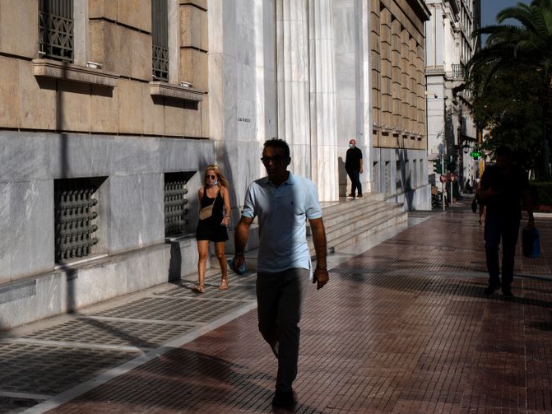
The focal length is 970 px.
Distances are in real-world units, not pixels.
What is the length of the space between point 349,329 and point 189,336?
170 cm

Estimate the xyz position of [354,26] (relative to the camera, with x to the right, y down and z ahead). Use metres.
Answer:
(2.47, -5.69, 30.51)

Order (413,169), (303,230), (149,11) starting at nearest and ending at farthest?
(303,230), (149,11), (413,169)

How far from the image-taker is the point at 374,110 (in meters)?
36.7

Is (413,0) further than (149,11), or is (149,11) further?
(413,0)

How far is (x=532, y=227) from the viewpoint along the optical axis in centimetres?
1220

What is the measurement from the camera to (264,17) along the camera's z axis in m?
20.5

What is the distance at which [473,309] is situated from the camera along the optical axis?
11.6 m

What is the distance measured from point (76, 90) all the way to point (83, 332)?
3542 mm

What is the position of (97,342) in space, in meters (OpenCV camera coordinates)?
(-1.73, 1.32, 9.37)

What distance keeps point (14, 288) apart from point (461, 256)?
34.4ft

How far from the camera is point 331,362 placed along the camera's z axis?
334 inches

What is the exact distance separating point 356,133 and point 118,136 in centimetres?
1825

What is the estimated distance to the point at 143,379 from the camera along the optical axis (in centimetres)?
781

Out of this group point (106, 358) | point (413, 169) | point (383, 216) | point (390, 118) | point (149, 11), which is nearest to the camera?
point (106, 358)

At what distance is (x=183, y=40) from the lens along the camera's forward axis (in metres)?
16.2

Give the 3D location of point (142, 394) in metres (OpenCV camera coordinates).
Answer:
(-1.00, 1.41, 7.27)

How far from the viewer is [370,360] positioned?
8529 millimetres

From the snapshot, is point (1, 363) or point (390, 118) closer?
point (1, 363)

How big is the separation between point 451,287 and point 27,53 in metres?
6.61

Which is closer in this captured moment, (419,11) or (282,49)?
(282,49)

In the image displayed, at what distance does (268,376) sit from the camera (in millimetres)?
7975

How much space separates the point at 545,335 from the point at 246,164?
31.1 feet
